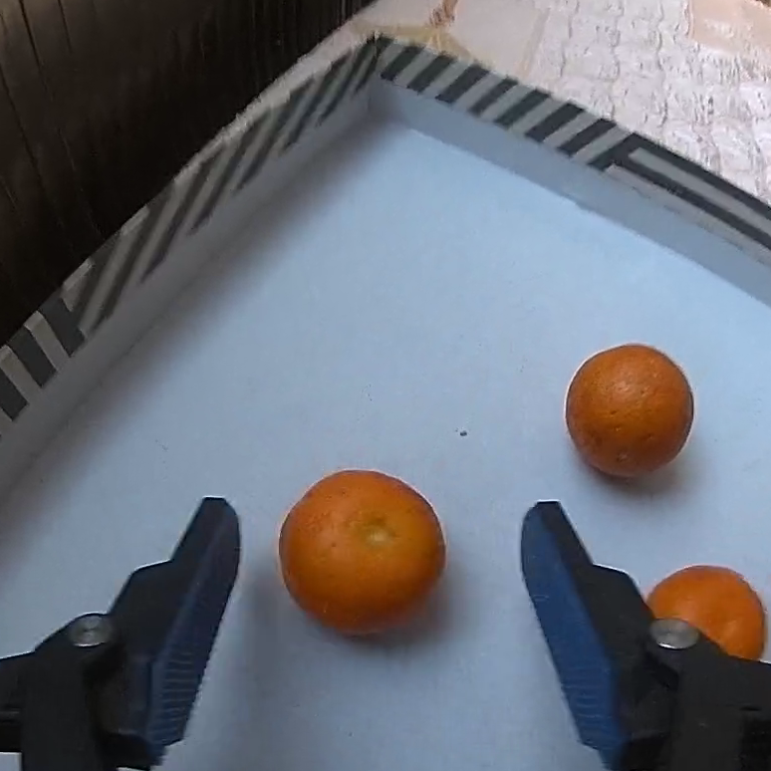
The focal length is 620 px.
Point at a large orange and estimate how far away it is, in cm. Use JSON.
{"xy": [361, 543], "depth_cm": 11.3}
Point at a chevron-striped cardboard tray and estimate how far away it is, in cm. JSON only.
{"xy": [387, 273], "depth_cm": 18.3}
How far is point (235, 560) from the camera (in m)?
0.118
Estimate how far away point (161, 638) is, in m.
0.077
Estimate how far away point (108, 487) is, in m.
0.142
